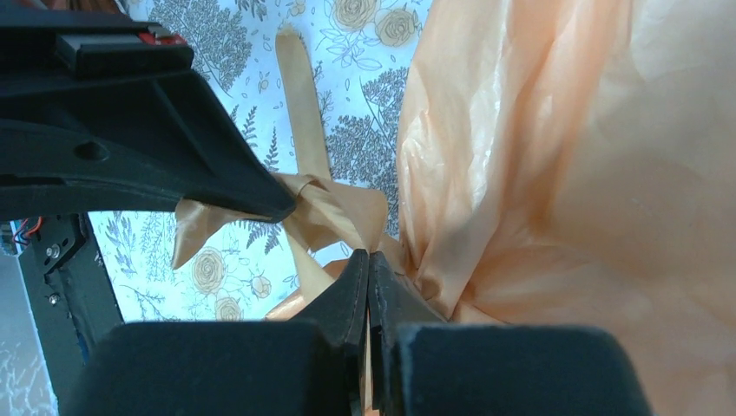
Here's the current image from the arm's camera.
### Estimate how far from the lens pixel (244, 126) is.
12.1 inches.

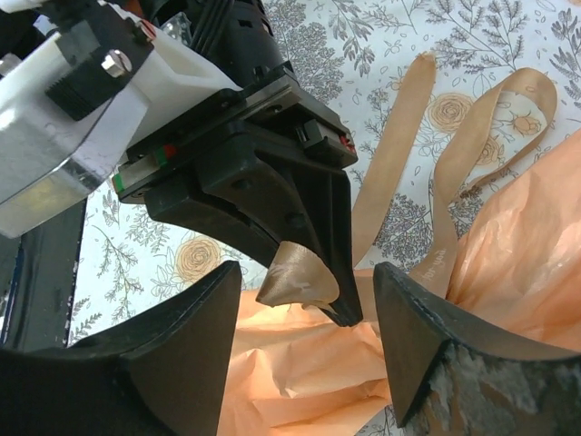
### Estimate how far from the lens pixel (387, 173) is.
12.1 inches.

